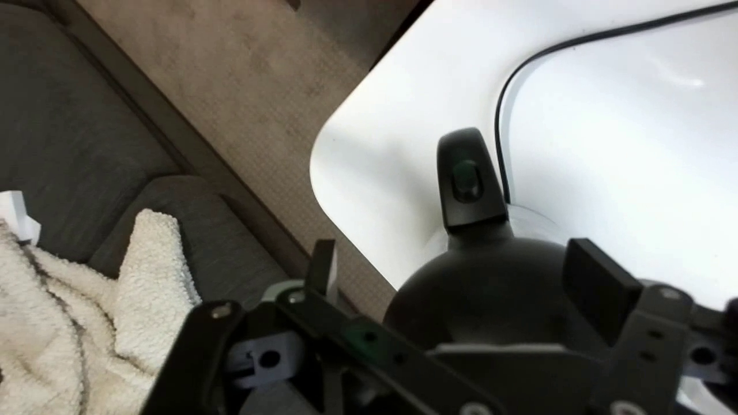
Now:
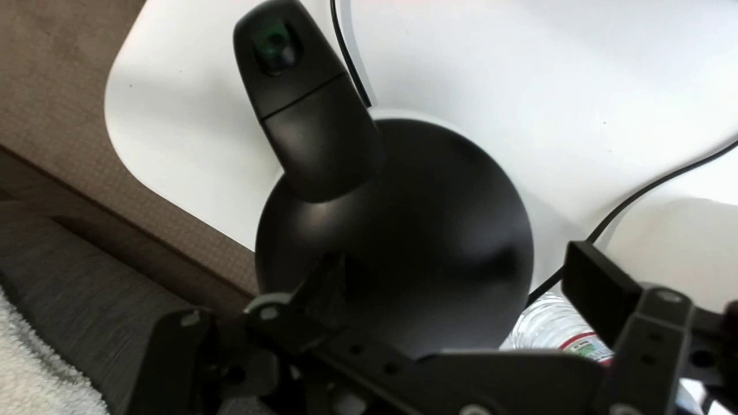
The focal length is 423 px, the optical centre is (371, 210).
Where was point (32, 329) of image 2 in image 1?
[192, 281]
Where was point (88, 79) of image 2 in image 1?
[268, 89]
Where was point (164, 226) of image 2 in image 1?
[293, 220]
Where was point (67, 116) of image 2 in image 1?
[245, 115]
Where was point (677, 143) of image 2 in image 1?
out of view
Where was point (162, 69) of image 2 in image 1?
[358, 133]
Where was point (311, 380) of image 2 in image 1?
on the gripper
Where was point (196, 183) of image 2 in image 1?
[360, 219]
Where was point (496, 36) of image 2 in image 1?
[630, 161]
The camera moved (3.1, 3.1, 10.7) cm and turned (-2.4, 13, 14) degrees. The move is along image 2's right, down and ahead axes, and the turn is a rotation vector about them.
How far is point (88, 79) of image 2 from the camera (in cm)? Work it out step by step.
In image 1: (268, 89)
Lens distortion: small
Corrected for the turn = (268, 89) rotated by (2.4, -13, -14) degrees = (125, 101)
Shift in x = 125 - 88 = 37 px
Pixels from centre = 125 - 371 = -246 px
Depth = (focal length · move right - pixels from centre · move ahead) / shift = (423 · 3.1 - (-246) · 10.7) / 37 = (1311.3 - (-2632.2)) / 37 = 3943.5 / 37 = 106.6 cm
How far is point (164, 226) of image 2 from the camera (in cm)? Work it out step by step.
In image 1: (293, 220)
Lens distortion: small
Corrected for the turn = (293, 220) rotated by (2.4, -13, -14) degrees = (192, 235)
Shift in x = 192 - 164 = 28 px
Pixels from centre = 192 - 371 = -179 px
Depth = (focal length · move right - pixels from centre · move ahead) / shift = (423 · 3.1 - (-179) · 10.7) / 28 = (1311.3 - (-1915.3)) / 28 = 3226.6 / 28 = 115.2 cm
